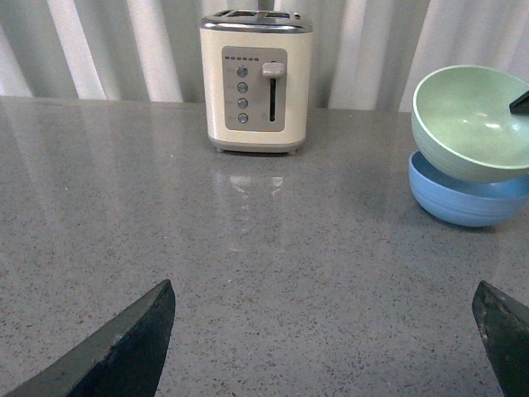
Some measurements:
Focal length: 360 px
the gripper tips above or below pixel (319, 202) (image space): below
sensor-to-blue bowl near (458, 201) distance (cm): 35.9
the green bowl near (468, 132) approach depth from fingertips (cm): 33.0
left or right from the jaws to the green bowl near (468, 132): right
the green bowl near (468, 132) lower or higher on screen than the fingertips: higher
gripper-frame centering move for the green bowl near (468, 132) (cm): 20.2 right, 5.1 down
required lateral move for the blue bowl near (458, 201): right
